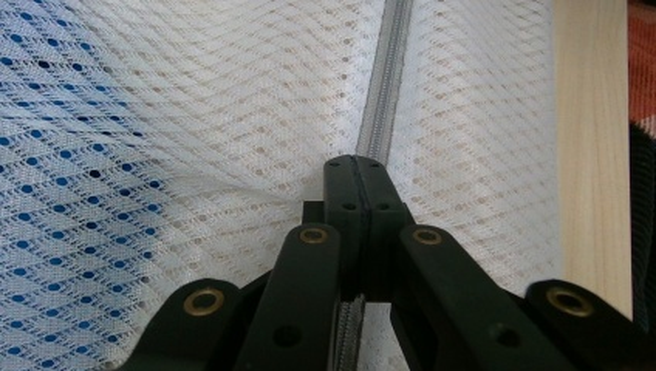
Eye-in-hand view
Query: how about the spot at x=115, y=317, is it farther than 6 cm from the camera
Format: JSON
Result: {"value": true}
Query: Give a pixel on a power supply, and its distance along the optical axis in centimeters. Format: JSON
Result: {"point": null, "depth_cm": null}
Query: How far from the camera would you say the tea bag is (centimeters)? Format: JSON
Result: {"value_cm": null}
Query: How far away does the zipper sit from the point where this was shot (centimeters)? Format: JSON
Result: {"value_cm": 11.5}
